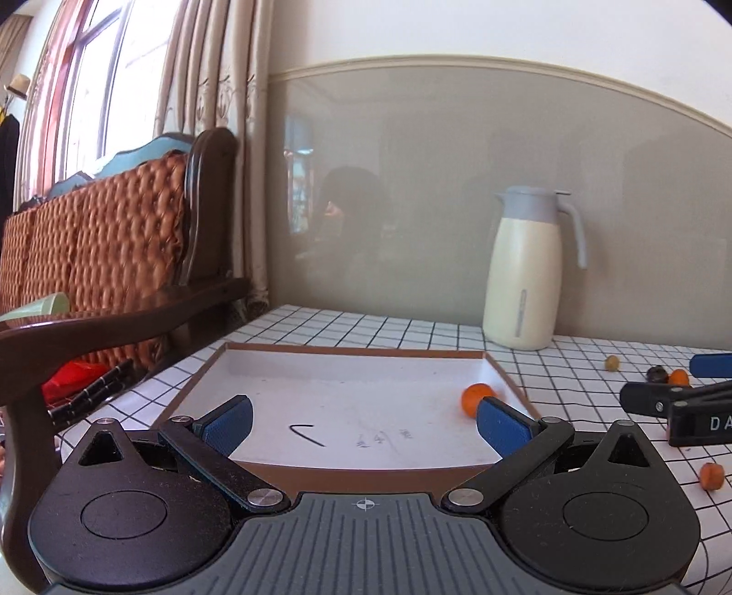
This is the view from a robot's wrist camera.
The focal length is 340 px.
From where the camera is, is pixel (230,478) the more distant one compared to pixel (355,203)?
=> no
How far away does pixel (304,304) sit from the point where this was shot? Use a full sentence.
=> Measured from the camera, pixel (304,304) is 80.1 centimeters away.
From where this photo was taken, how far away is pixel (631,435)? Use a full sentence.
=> The distance between the camera and pixel (631,435) comes out to 7.0 centimeters.
